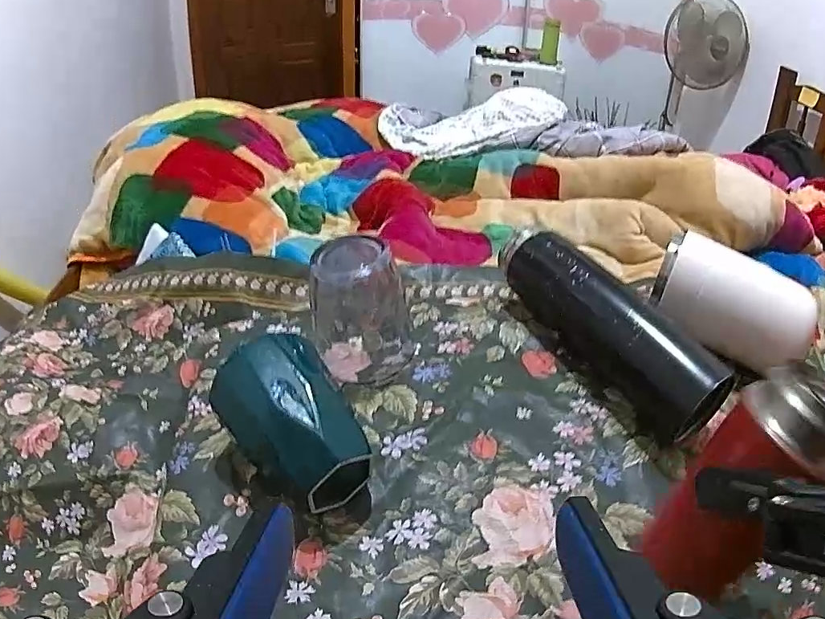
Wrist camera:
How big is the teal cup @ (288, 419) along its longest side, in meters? 0.103m
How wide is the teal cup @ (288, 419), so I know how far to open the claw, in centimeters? 6.3cm
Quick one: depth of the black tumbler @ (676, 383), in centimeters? 27.1cm
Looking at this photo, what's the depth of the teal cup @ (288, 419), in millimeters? 240mm
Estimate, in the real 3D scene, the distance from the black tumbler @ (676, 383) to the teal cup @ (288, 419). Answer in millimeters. 222mm
